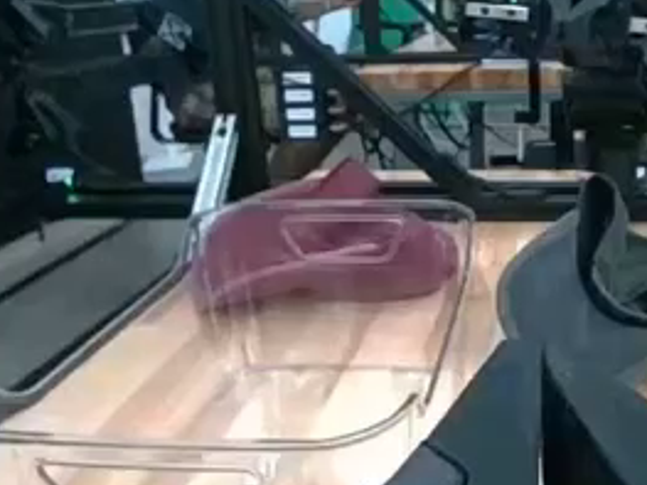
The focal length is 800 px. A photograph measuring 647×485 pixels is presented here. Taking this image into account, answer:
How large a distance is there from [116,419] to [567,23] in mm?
382

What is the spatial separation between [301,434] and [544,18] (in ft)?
1.079

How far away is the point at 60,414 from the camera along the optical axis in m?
0.512

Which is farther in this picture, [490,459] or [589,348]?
[589,348]

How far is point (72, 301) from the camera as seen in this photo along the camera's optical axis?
9.931 ft

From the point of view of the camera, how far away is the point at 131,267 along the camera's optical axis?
3296mm

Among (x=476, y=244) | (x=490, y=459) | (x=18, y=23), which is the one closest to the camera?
(x=490, y=459)

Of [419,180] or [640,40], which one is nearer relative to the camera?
[640,40]

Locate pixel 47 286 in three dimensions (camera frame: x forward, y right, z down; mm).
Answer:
(3202, -996, 165)

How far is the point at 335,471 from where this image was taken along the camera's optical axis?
41.1 cm

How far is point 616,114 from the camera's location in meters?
0.687

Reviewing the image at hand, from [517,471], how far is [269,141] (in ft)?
2.653

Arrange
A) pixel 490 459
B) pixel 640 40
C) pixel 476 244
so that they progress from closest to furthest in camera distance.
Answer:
pixel 490 459 → pixel 640 40 → pixel 476 244

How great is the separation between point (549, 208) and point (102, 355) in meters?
0.408

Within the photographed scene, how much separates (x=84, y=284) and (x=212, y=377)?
2.765 m

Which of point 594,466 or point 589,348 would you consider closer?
point 594,466

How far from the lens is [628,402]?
0.080 metres

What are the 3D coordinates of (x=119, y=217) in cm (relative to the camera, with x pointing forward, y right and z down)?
(90.9, -21.1, -2.6)

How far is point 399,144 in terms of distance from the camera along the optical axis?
76.1 centimetres

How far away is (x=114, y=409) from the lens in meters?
0.509

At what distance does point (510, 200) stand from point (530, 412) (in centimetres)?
69.0

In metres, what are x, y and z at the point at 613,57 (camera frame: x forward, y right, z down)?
(0.538, 0.203, -0.130)

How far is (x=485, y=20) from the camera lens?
589 millimetres
